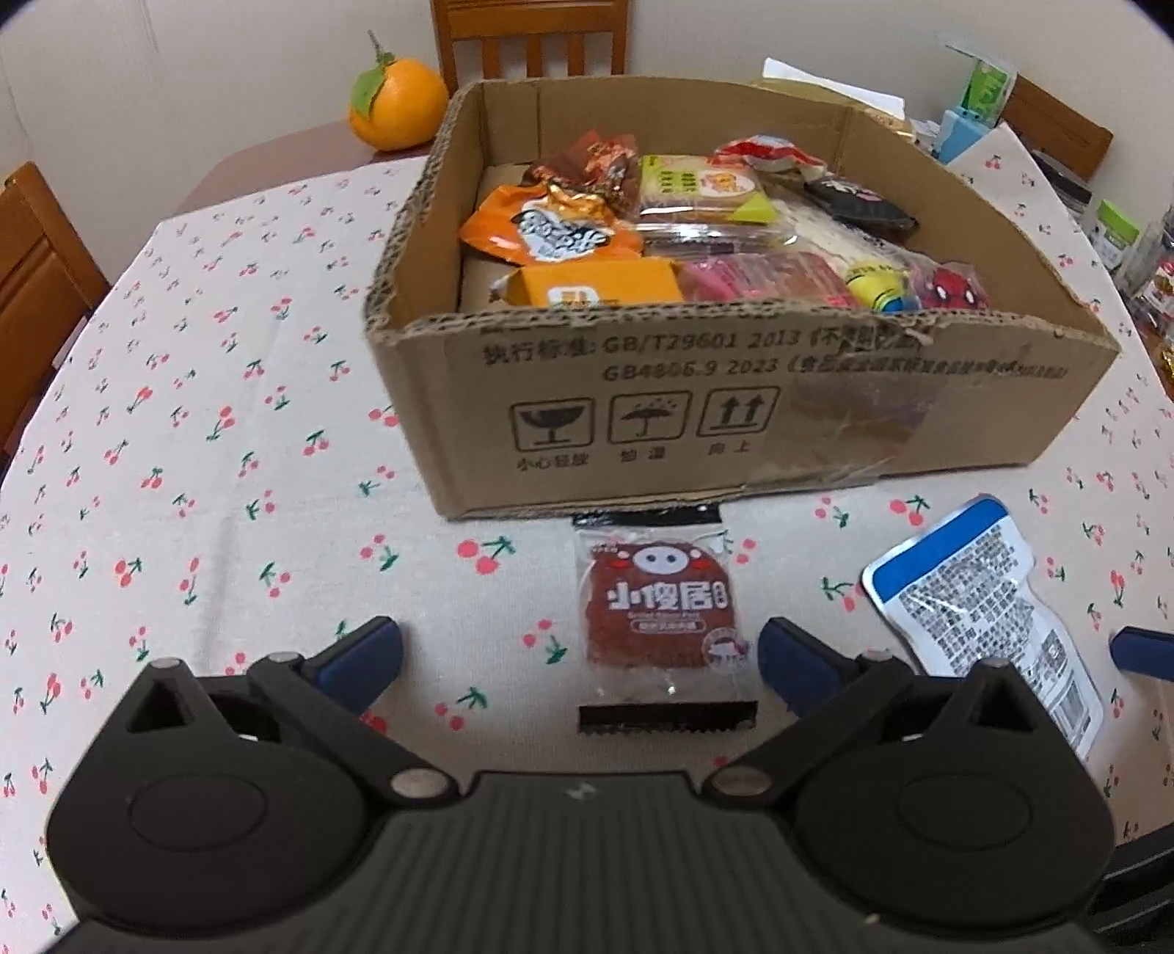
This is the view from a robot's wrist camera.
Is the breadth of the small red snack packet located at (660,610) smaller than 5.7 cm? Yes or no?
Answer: Yes.
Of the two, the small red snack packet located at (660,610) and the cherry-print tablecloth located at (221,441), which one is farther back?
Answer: cherry-print tablecloth
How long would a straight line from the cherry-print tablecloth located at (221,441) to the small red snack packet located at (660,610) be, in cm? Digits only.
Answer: 18.6
